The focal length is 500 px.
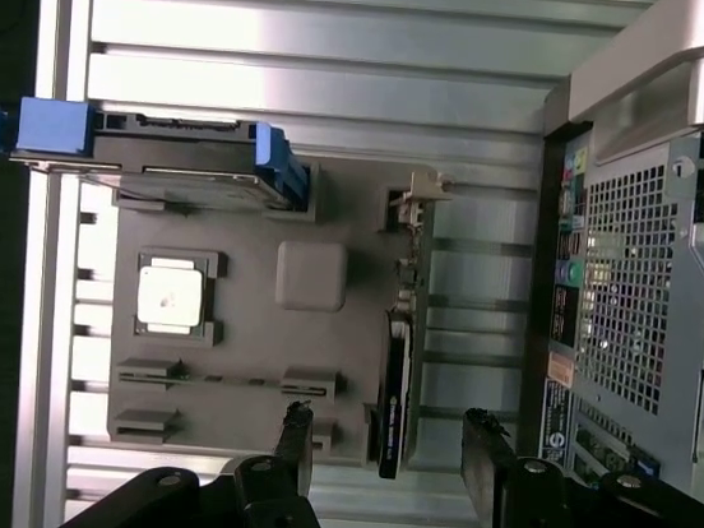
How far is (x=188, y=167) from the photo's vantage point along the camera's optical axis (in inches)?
7.89

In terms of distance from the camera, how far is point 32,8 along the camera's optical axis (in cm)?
117.6

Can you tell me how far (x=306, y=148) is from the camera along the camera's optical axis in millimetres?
356

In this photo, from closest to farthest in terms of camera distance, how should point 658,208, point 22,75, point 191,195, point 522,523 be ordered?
point 522,523 → point 658,208 → point 191,195 → point 22,75

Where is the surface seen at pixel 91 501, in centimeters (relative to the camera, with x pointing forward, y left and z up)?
(36.5, 19.0, -17.3)

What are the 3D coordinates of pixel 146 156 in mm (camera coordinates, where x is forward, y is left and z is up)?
(201, 81, 43)

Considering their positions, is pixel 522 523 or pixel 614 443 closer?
pixel 522 523

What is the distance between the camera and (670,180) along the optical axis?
19.7 cm

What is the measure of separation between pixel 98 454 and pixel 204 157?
0.274 meters

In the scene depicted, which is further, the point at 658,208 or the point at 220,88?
the point at 220,88

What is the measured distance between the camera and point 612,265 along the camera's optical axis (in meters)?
0.261

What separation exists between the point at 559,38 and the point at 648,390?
0.252 metres

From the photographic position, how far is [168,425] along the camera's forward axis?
1.114 feet

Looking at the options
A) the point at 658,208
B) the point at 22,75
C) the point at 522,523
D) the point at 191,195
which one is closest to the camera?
the point at 522,523

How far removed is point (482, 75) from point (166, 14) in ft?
0.746

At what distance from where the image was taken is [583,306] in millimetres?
290

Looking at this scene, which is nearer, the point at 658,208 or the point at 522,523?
the point at 522,523

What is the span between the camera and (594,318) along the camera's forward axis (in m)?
0.275

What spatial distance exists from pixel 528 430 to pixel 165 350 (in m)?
0.257

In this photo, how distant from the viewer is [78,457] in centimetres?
36.5

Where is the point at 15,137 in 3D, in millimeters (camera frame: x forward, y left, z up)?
(205, 136, 51)

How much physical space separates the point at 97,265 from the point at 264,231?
124 millimetres

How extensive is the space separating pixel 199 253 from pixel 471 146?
0.202m
